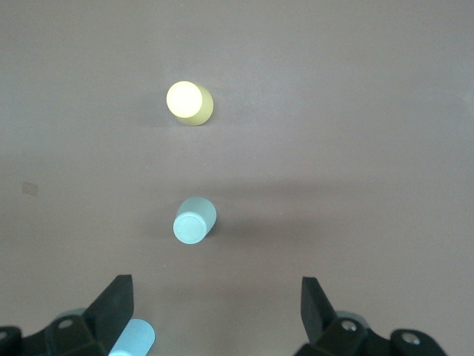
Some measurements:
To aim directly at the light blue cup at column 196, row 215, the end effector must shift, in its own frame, down.
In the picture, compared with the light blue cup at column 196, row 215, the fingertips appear lower.
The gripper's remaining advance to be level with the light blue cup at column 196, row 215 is 307 mm.
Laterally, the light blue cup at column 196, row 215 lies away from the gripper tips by 56 mm left.
